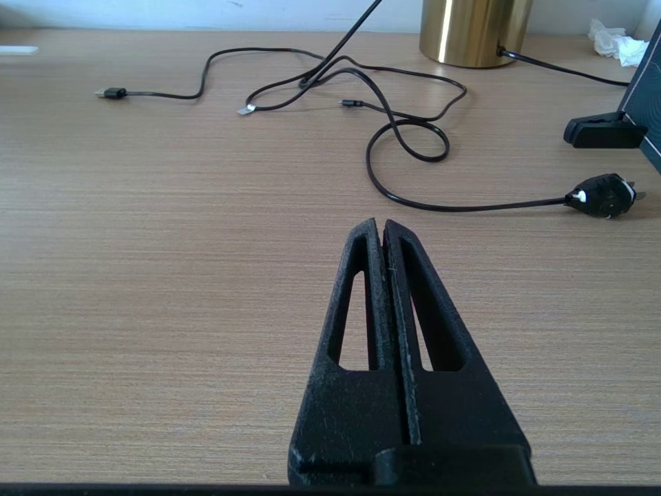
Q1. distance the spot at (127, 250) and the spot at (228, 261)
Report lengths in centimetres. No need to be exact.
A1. Approximately 7 centimetres

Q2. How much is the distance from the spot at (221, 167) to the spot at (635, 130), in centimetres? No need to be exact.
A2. Approximately 35 centimetres

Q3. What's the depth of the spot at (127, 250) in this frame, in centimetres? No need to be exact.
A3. Approximately 30 centimetres

